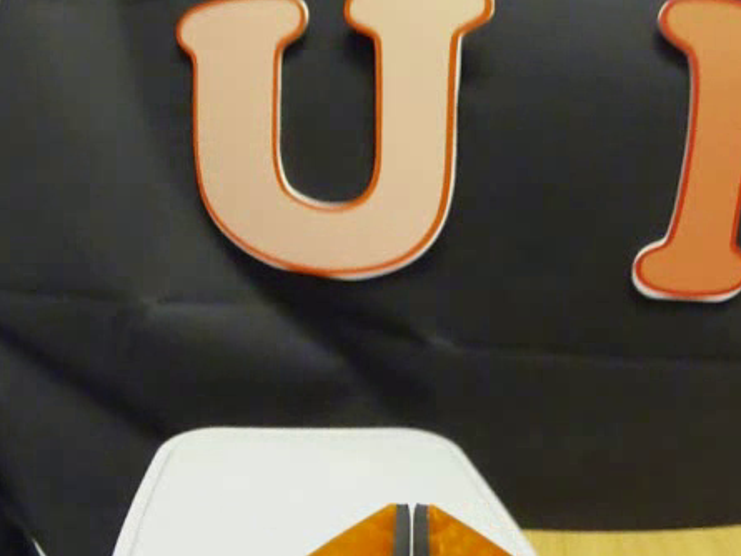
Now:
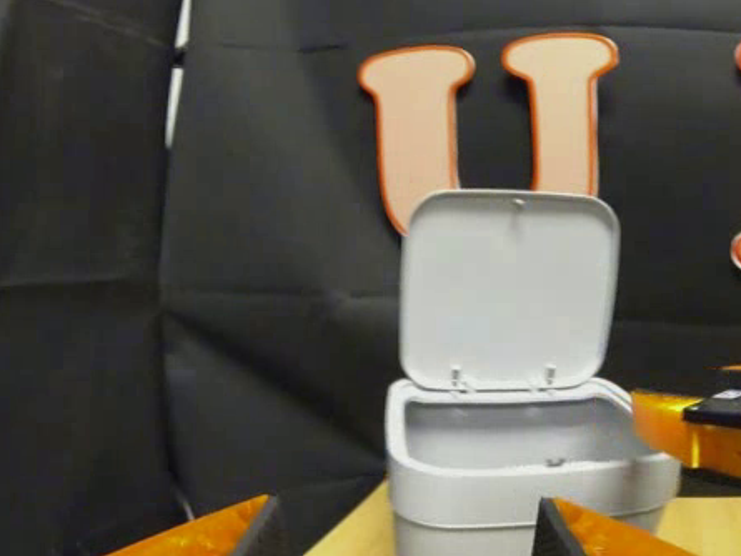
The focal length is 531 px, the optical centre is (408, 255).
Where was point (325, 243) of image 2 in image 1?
[126, 239]
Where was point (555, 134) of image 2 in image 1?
[403, 104]
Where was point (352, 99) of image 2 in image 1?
[170, 61]
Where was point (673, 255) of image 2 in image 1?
[556, 270]
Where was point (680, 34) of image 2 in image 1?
out of view
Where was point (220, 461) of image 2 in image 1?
[47, 481]
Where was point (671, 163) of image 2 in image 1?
[558, 151]
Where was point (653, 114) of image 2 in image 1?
[540, 86]
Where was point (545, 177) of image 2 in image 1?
[388, 159]
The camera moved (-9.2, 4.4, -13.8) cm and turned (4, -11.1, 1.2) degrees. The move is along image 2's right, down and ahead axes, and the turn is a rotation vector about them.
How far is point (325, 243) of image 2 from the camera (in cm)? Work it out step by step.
In image 1: (126, 239)
Lens distortion: too large to triangulate
Depth by eye ≈ 73.1 cm
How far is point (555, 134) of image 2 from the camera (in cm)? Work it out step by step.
In image 1: (403, 104)
Lens distortion: too large to triangulate
Depth by eye ≈ 61.0 cm
